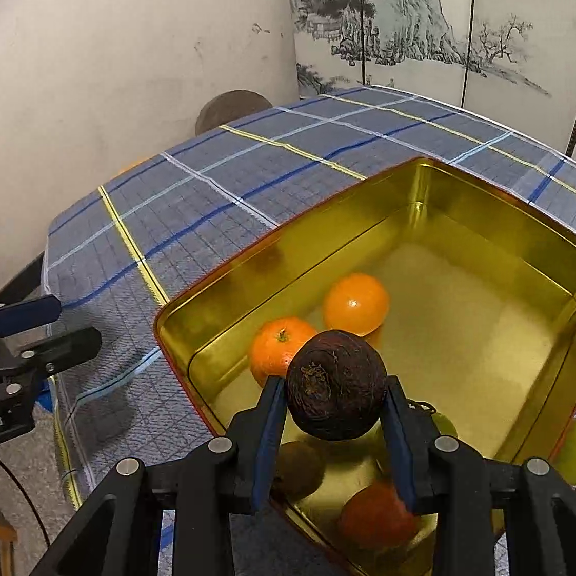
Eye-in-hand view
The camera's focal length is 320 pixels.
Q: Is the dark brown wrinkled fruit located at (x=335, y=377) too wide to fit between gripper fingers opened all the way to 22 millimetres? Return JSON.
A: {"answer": true}
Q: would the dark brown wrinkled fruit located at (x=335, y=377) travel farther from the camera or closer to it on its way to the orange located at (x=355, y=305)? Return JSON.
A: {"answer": "farther"}
